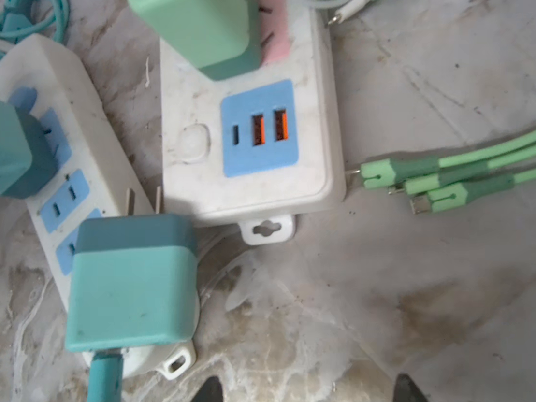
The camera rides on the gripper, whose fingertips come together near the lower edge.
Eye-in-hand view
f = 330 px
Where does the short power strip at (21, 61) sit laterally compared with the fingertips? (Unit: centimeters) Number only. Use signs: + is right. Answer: -16.9
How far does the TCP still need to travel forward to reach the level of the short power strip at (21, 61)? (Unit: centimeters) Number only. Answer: 14.2
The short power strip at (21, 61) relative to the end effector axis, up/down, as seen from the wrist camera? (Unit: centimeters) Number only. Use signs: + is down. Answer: -7.5
